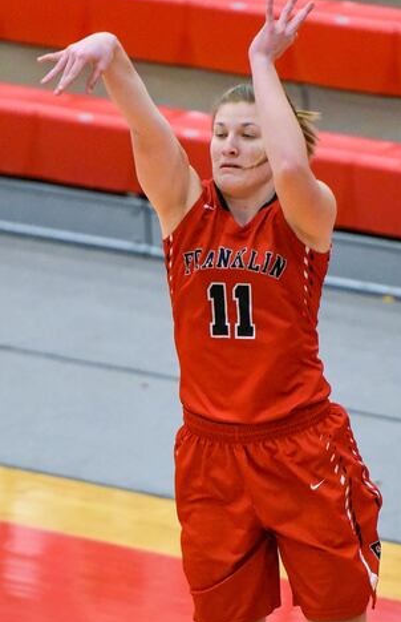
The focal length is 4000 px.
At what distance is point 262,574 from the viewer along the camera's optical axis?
686 centimetres

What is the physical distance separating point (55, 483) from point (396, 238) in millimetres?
3626

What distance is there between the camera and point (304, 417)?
267 inches

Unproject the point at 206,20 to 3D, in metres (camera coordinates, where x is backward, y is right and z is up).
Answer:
(-16.92, 0.03, 1.23)

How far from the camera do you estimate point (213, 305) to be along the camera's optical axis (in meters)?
6.72

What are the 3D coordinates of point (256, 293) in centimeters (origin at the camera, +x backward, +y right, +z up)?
(-669, 9, 3)

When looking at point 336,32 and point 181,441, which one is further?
point 336,32

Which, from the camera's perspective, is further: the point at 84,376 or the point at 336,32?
the point at 336,32

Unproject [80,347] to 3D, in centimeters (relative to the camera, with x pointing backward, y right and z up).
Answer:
(-1422, -43, -13)

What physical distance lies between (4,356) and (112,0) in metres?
3.56

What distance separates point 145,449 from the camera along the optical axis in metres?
12.6

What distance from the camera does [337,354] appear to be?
1400 centimetres

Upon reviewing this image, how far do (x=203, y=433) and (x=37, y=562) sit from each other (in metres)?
4.33

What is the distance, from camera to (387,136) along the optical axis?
16.6 m

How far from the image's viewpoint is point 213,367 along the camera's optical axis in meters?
6.77

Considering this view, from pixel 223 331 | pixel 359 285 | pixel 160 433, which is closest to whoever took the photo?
pixel 223 331

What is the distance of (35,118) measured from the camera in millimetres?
16806

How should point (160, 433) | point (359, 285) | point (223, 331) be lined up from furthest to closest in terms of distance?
1. point (359, 285)
2. point (160, 433)
3. point (223, 331)

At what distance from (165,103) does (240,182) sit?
35.4 feet

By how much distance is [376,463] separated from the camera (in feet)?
40.2

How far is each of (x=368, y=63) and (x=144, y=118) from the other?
31.1 feet

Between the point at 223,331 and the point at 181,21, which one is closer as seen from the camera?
the point at 223,331

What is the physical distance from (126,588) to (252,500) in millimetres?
4053
